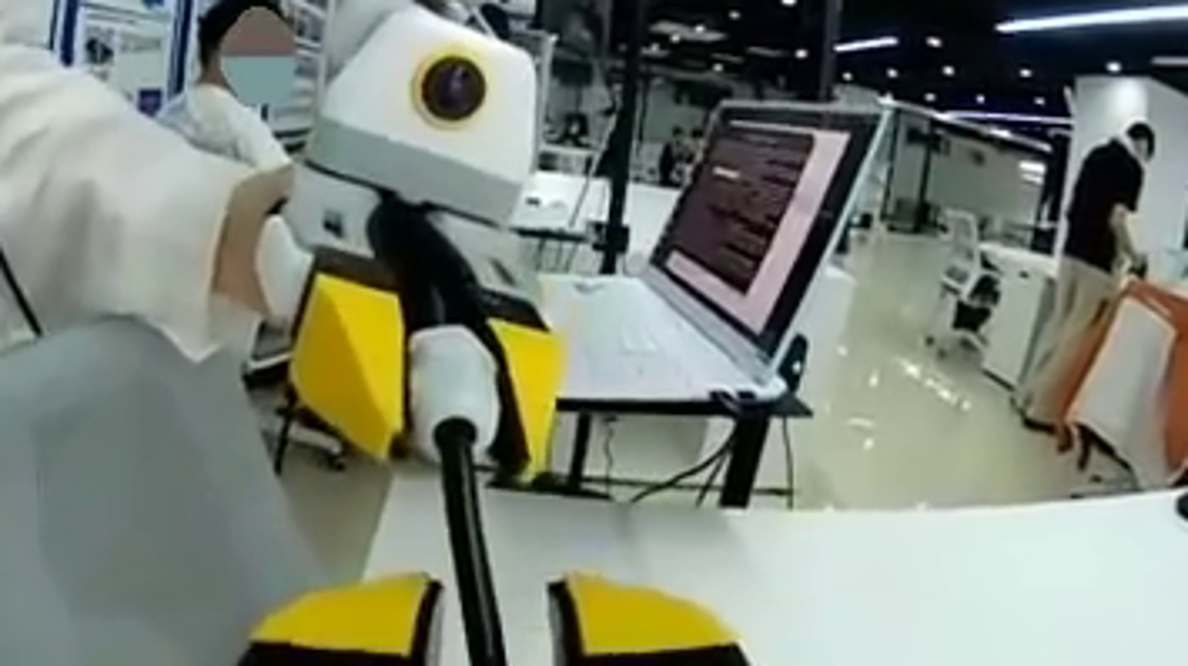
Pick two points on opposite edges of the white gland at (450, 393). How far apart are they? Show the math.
True span ≈ 1.8 cm
Edges: (410, 396), (497, 390)
Apparent span = √((497 − 410)² + (396 − 390)²) = 87 px
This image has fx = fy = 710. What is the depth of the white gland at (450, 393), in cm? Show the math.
Depth = focal length × true span / apparent span = 710 × 1.8 / 87 = 14.7 cm
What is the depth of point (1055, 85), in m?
4.462
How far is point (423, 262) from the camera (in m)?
0.210
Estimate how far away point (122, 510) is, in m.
0.278
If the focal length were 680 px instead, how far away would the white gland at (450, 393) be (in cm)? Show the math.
Depth = focal length × true span / apparent span = 680 × 1.8 / 87 = 14.1 cm
